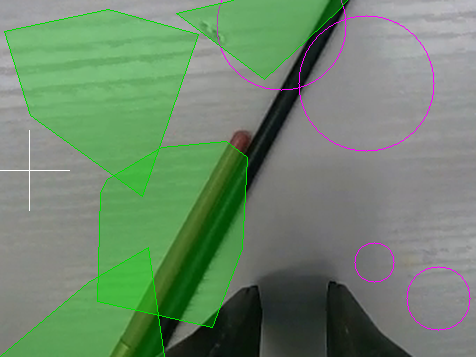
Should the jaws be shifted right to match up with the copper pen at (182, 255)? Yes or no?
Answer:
no
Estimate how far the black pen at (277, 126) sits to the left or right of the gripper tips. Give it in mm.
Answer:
left by 3 millimeters
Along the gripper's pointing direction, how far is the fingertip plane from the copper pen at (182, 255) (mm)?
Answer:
8 millimeters
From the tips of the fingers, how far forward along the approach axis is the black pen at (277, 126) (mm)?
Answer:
26 millimeters
